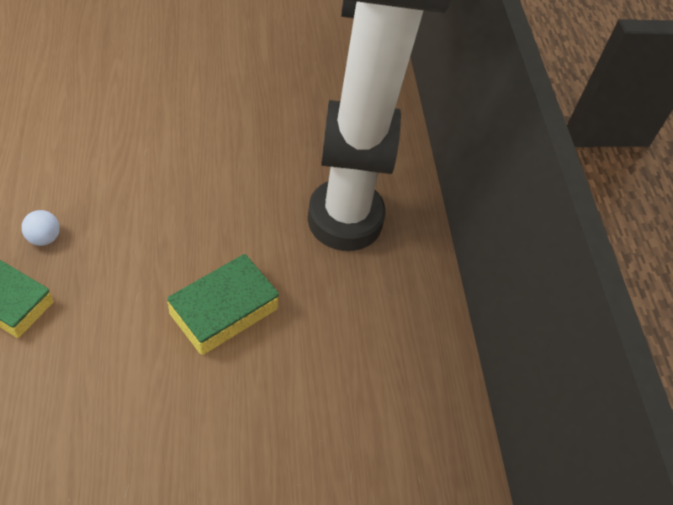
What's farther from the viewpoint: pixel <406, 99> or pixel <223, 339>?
pixel <406, 99>
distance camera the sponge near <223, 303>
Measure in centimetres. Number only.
88
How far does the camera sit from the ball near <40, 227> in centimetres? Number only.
91
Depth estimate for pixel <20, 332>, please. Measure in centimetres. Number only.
86
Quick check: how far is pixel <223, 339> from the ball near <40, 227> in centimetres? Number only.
26
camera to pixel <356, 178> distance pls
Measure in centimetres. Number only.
89
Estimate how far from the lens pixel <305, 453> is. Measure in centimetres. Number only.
82
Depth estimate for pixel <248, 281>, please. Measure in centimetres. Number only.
90
